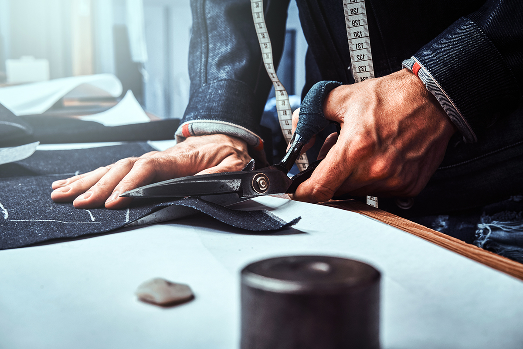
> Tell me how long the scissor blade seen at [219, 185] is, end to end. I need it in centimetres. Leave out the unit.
15.7
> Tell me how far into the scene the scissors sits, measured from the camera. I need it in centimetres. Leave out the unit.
50.3
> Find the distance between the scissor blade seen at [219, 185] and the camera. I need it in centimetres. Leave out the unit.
49.4
